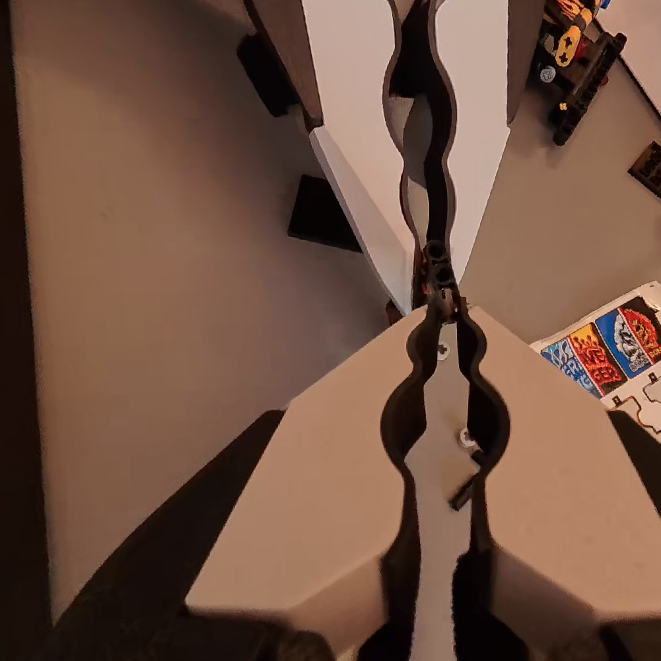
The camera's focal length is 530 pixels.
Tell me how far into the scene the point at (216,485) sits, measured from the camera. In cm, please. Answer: About 8.3 cm.
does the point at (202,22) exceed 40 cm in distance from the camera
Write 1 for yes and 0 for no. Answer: 0
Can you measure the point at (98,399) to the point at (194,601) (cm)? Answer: ~15.0 cm
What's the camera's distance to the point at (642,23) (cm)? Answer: Depth: 32.5 cm.
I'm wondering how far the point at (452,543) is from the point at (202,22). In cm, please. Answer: About 26.7 cm apart.
